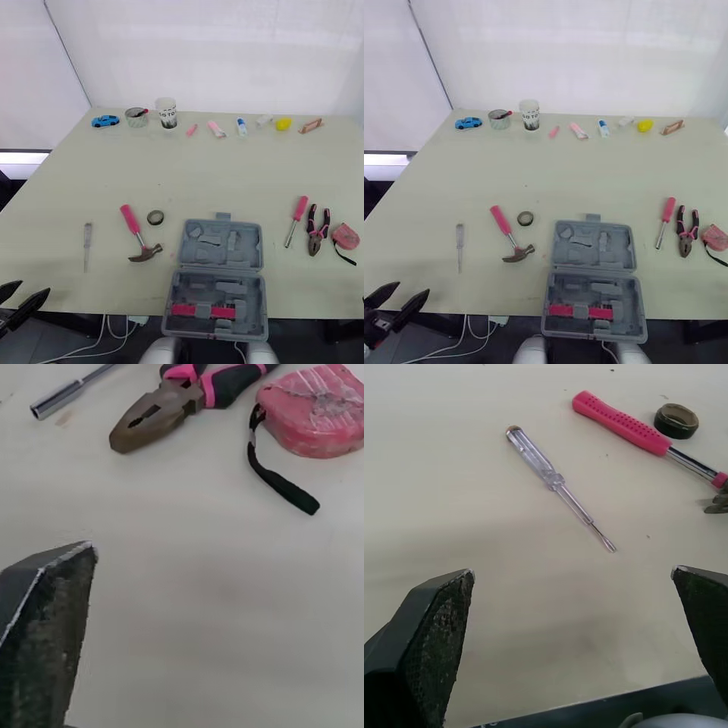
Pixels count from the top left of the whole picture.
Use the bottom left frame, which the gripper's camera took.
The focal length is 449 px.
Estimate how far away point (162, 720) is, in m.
0.148
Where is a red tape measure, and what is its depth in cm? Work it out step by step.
Location: (321, 409)
Endpoints: (259, 389), (344, 455)
Apparent span = √((344 - 259)² + (455 - 389)²) = 108 px
True span ≈ 5.7 cm
Distance = focal length × true span / apparent span = 449 × 5.7 / 108 = 23.7 cm
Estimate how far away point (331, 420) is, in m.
0.222
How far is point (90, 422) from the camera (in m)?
0.251
